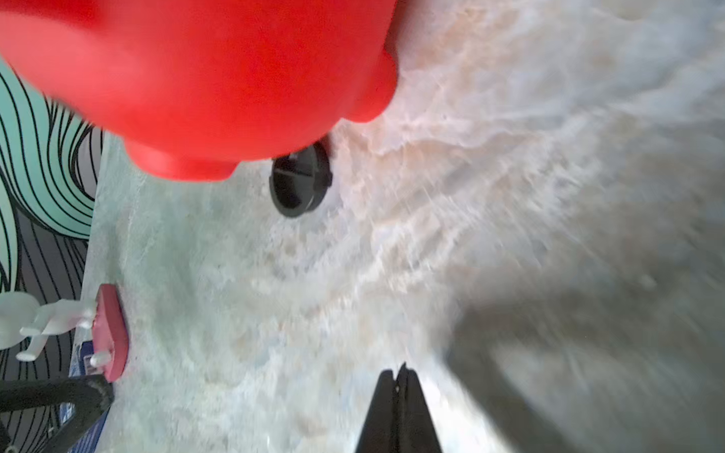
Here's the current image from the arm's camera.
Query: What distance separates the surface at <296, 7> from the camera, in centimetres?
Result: 7.1 centimetres
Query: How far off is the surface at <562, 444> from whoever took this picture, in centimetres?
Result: 8.3 centimetres
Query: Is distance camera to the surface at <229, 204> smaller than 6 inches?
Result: no
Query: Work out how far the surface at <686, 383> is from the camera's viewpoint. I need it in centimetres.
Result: 6.7 centimetres
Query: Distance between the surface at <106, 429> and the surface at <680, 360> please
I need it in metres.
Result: 0.422 metres
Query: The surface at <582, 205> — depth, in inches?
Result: 3.1 inches
